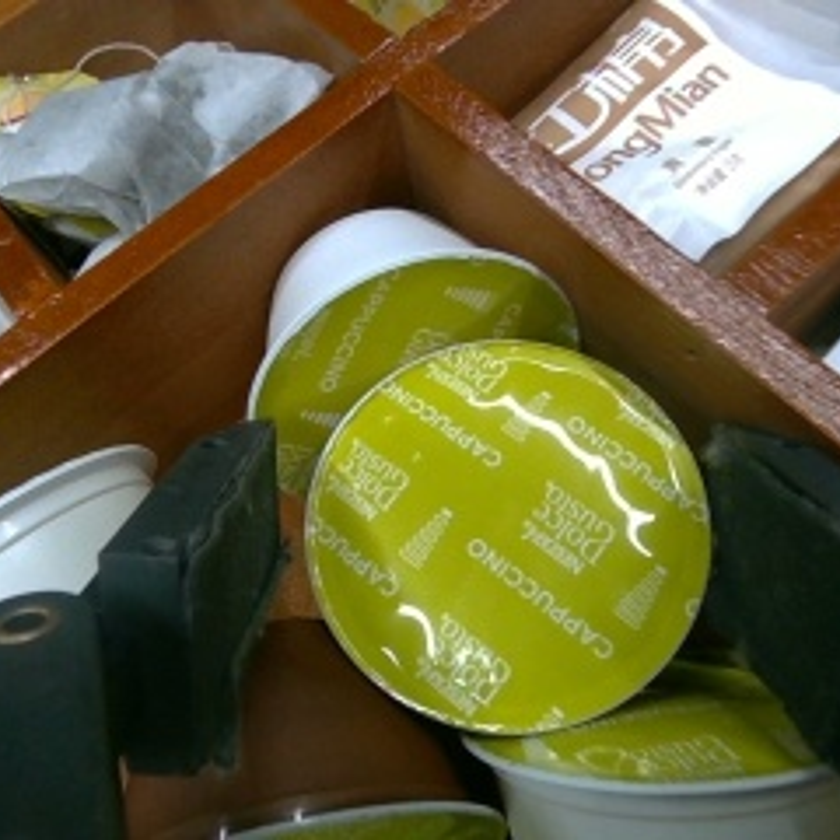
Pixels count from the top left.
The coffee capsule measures 45 millimetres across.
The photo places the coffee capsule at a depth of 82 millimetres.
